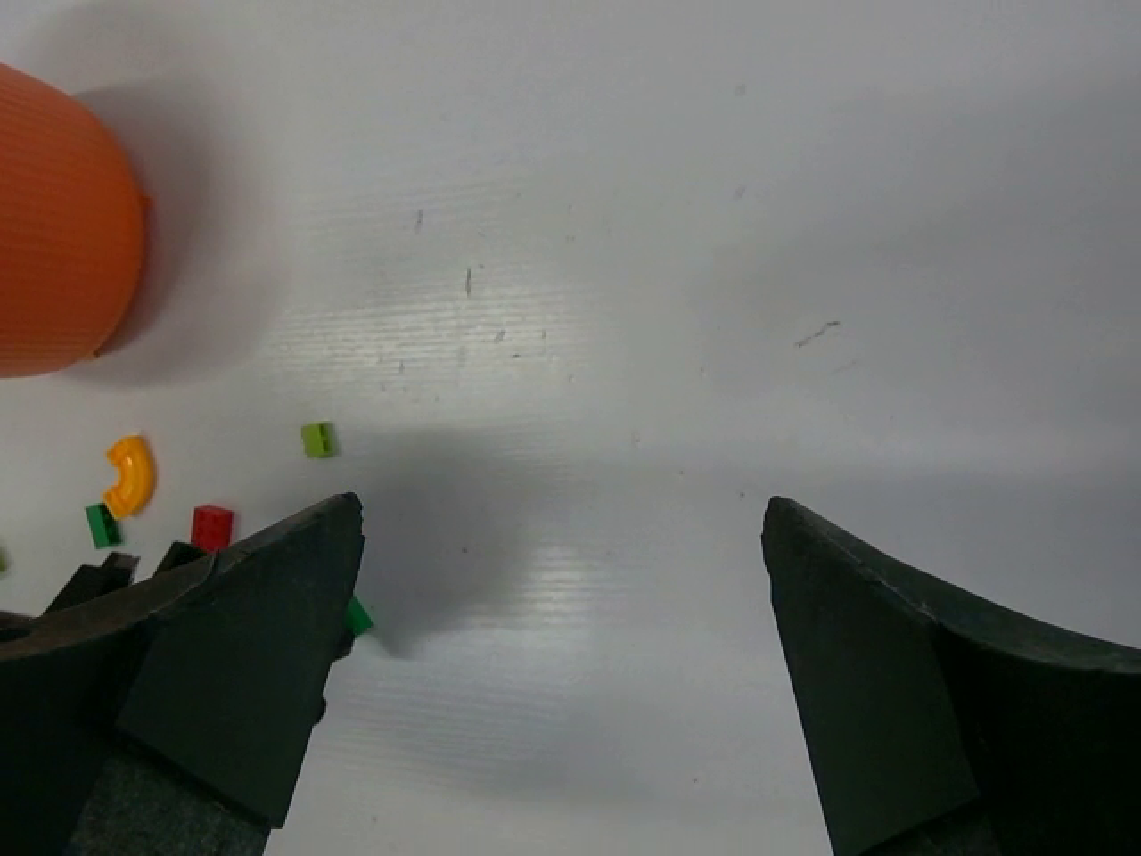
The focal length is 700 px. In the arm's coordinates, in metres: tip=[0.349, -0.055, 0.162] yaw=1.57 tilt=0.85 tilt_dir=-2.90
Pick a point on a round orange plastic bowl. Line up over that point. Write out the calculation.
Round orange plastic bowl: pixel (73, 236)
Where the gripper would land: (671, 448)
Error right in the image: about -0.249 m
Error up in the image: about 0.090 m
Image right, in the arm's axes = (cos(yaw), sin(yaw)) = (cos(1.57), sin(1.57)) = (0.001, 1.000)
Image up, in the arm's axes = (-sin(yaw), cos(yaw)) = (-1.000, 0.001)
Move = error right * image right + error up * image up = -0.249 * (0.001, 1.000) + 0.090 * (-1.000, 0.001) = (-0.090, -0.249) m
Goal = tip + move = (0.349, -0.055) + (-0.090, -0.249) = (0.259, -0.304) m
Length of the move = sqrt((-0.090)^2 + (-0.249)^2) = 0.265 m
Lined up before the move (within 0.02 m)? 0.265 >= 0.02, so no
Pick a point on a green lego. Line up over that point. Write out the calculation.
Green lego: pixel (104, 530)
Where the gripper would land: (671, 448)
Error right in the image: about -0.301 m
Error up in the image: about -0.051 m
Image right, in the arm's axes = (cos(yaw), sin(yaw)) = (cos(1.57), sin(1.57)) = (0.001, 1.000)
Image up, in the arm's axes = (-sin(yaw), cos(yaw)) = (-1.000, 0.001)
Move = error right * image right + error up * image up = -0.301 * (0.001, 1.000) + (-0.051) * (-1.000, 0.001) = (0.051, -0.301) m
Goal = tip + move = (0.349, -0.055) + (0.051, -0.301) = (0.400, -0.356) m
Length of the move = sqrt(0.051^2 + (-0.301)^2) = 0.305 m
Lined up before the move (within 0.02 m)? 0.305 >= 0.02, so no
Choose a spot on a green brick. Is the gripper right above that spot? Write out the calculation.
Green brick: pixel (362, 625)
Where the gripper would land: (671, 448)
Error right in the image: about -0.148 m
Error up in the image: about -0.089 m
Image right, in the arm's axes = (cos(yaw), sin(yaw)) = (cos(1.57), sin(1.57)) = (0.001, 1.000)
Image up, in the arm's axes = (-sin(yaw), cos(yaw)) = (-1.000, 0.001)
Move = error right * image right + error up * image up = -0.148 * (0.001, 1.000) + (-0.089) * (-1.000, 0.001) = (0.089, -0.148) m
Goal = tip + move = (0.349, -0.055) + (0.089, -0.148) = (0.438, -0.203) m
Length of the move = sqrt(0.089^2 + (-0.148)^2) = 0.173 m
Lined up (within 0.02 m)? 0.173 >= 0.02, so no
